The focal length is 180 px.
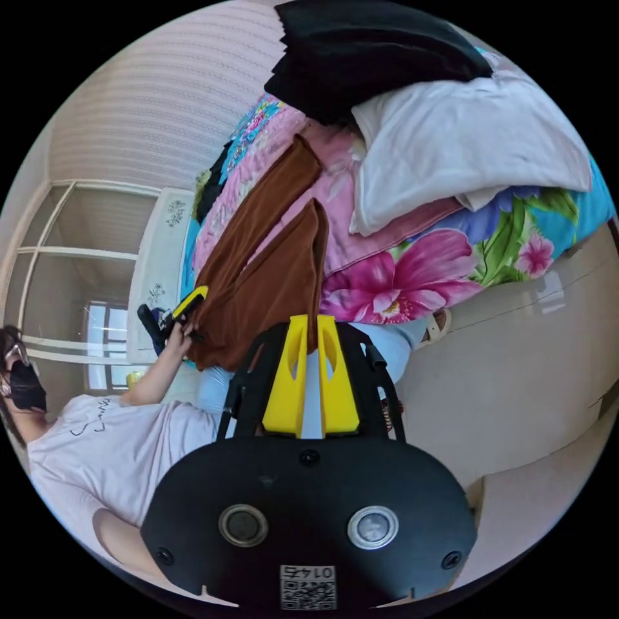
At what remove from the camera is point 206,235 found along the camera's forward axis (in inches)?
32.08

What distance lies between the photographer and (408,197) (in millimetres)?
138

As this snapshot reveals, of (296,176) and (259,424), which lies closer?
(259,424)

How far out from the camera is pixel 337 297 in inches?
10.54

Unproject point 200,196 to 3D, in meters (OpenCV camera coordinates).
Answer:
(-0.910, -0.983, 1.123)

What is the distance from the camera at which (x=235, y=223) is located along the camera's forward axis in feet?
1.64

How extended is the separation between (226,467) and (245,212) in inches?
21.73

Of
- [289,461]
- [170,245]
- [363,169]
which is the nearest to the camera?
[289,461]

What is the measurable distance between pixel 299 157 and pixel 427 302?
390 mm

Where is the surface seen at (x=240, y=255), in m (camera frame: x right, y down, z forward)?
(-0.195, -0.168, 0.456)

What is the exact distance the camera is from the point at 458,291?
0.19 m

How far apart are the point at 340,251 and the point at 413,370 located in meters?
0.62

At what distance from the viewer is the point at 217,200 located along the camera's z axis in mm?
807

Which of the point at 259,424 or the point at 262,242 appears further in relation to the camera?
the point at 262,242

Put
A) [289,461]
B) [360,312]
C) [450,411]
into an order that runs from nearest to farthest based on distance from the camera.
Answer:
[289,461], [360,312], [450,411]

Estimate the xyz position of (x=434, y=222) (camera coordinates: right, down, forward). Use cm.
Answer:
(13.3, -10.2, 15.4)

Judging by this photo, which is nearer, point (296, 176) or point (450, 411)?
point (296, 176)

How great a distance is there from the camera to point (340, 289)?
0.26 m

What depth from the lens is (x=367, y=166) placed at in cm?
17.3

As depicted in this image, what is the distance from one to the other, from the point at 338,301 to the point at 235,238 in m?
0.41

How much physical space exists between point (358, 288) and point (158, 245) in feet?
6.48

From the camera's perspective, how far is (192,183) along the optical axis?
1.50 meters

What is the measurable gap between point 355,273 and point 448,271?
121 mm
